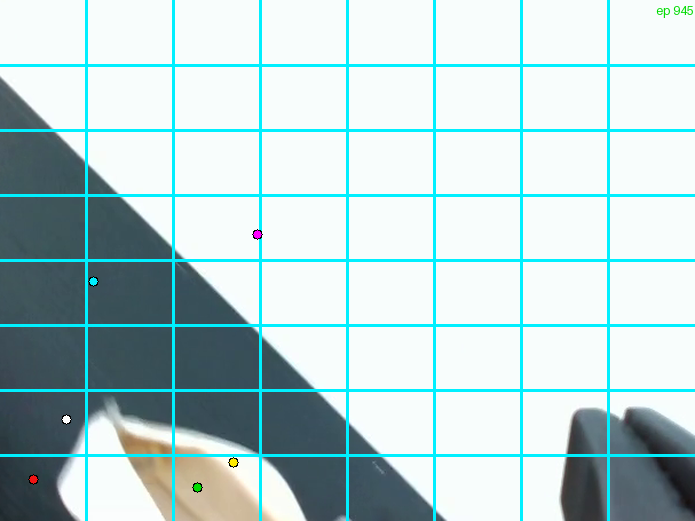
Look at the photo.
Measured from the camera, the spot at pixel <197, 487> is forty-four centimetres away.
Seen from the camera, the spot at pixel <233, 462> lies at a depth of forty-four centimetres.
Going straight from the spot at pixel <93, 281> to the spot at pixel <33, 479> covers fourteen centimetres.
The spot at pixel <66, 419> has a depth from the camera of forty-six centimetres.
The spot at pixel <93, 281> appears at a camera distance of fifty-one centimetres.
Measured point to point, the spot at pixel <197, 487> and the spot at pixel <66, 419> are ten centimetres apart.
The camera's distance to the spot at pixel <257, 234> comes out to fifty-five centimetres.
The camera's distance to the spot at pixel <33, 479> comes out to forty-four centimetres.
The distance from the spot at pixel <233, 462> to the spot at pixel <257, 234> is nineteen centimetres.
